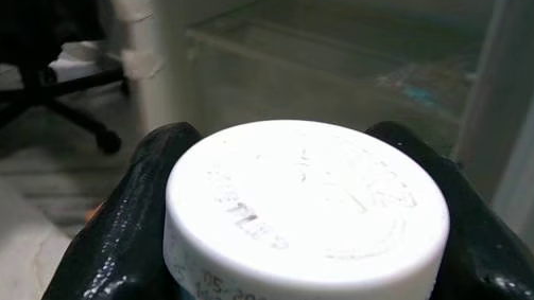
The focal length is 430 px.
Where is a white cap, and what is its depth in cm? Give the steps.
Location: (308, 229)
Edges: (165, 248), (443, 248)
Size in the image = 443 − 165 = 278 px
Physical size ≈ 3.7 cm
Depth = focal length × physical size / size in the image = 430 × 3.7 / 278 = 5.7 cm
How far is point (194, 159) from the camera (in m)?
0.066
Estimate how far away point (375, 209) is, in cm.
5.9
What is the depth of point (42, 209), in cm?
99.2
